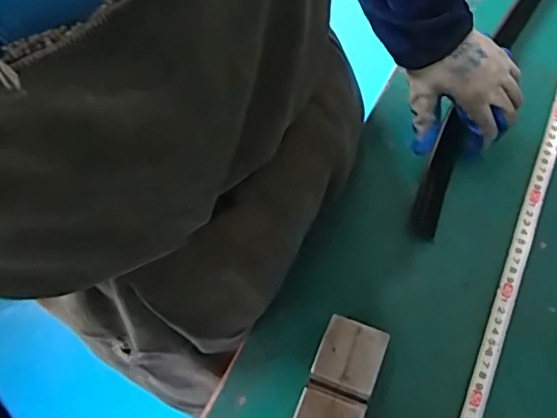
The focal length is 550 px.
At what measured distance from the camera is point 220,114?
0.795 ft

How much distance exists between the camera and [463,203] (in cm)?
53.0

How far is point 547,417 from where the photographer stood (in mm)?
472

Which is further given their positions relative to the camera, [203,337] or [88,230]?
[203,337]

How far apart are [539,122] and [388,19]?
212 mm

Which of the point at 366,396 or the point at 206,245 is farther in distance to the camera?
the point at 366,396

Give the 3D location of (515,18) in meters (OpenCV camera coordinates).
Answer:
(0.275, -0.221, 0.588)

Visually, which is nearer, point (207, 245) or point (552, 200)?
point (207, 245)

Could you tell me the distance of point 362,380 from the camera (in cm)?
43.0

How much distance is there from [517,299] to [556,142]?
0.17 metres

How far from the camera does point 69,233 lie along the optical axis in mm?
239

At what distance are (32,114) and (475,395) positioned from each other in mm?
431

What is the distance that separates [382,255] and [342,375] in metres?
0.13

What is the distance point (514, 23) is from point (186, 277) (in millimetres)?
463

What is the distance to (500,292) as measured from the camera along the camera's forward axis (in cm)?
49.7

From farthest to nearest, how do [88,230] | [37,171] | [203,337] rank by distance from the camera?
[203,337] → [88,230] → [37,171]

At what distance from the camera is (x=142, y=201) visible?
0.25 metres

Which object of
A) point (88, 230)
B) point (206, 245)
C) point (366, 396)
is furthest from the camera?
point (366, 396)

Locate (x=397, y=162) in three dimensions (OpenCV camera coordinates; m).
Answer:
(0.120, -0.047, 0.540)

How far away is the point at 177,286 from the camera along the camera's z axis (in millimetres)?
406

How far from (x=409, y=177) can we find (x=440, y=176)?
0.03 metres

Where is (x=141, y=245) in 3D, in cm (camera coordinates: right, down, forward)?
(-6.5, 1.7, 28.3)

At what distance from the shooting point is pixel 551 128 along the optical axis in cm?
53.3
